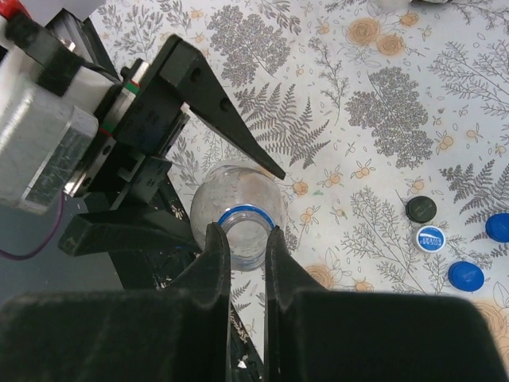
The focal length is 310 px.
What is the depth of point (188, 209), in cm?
44.6
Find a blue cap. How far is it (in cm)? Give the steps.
Location: (465, 274)
Edge pixels: (461, 290), (470, 262)
Apparent size = √((470 − 461)² + (290 − 262)²) = 29 px
Actual size ≈ 3.0 cm
Distance = focal length × actual size ÷ apparent size = 310 × 3.0 ÷ 29 = 32.1 cm
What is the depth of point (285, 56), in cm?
43.6
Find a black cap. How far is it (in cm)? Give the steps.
Location: (421, 208)
Edge pixels: (421, 196), (421, 223)
Apparent size = 223 − 196 = 27 px
Actual size ≈ 3.0 cm
Distance = focal length × actual size ÷ apparent size = 310 × 3.0 ÷ 27 = 34.4 cm
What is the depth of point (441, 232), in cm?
32.8
